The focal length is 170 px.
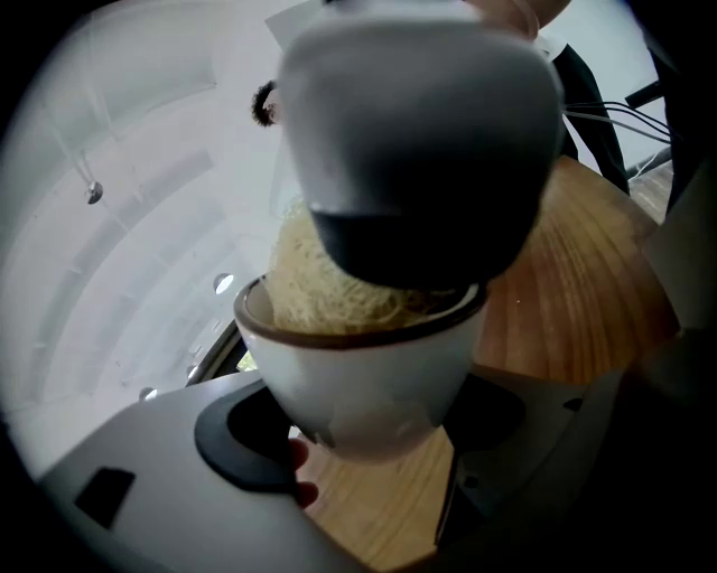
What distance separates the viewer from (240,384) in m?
0.067

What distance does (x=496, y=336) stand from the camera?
17.1 centimetres

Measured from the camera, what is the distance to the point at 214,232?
9.591 ft

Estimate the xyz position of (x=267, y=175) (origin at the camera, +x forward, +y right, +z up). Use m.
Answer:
(1.959, -1.304, 1.529)

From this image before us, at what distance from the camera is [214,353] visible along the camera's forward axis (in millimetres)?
324

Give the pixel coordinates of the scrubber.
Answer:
[326, 292]

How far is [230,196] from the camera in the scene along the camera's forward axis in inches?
95.39

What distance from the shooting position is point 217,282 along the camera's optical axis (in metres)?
2.837

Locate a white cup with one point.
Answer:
(369, 385)

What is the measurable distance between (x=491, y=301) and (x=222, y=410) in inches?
11.62

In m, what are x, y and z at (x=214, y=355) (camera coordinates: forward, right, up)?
(0.322, -0.358, -0.176)

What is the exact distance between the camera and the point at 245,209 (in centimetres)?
259.7

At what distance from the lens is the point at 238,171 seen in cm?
198.8
